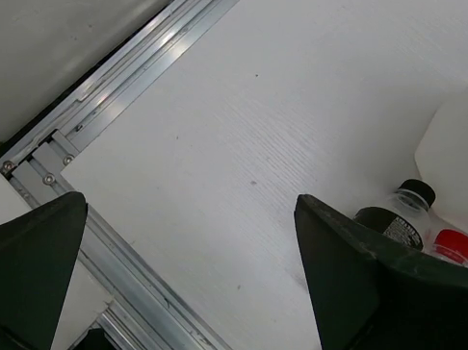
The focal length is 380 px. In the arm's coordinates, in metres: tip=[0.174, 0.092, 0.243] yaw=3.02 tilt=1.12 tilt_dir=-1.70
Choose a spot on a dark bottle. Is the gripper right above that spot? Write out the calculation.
Dark bottle: at (400, 217)
Where the gripper would land: (194, 231)
Gap right in the picture ≈ 0.178 m
Gap up in the picture ≈ 0.010 m
Picture right, in the arm's axes = (cos(yaw), sin(yaw)) = (cos(3.02), sin(3.02)) = (-0.993, 0.121)
Picture up, in the arm's axes = (-sin(yaw), cos(yaw)) = (-0.121, -0.993)
Move = gap right · picture right + gap up · picture up = 0.178 · (-0.993, 0.121) + 0.010 · (-0.121, -0.993) = (-0.178, 0.012) m
New position = tip + move = (0.174, 0.092) + (-0.178, 0.012) = (-0.004, 0.104) m
Distance to move = √((-0.178)² + 0.012²) = 0.178 m
Lined up (within 0.02 m)? 0.178 ≥ 0.02, so no
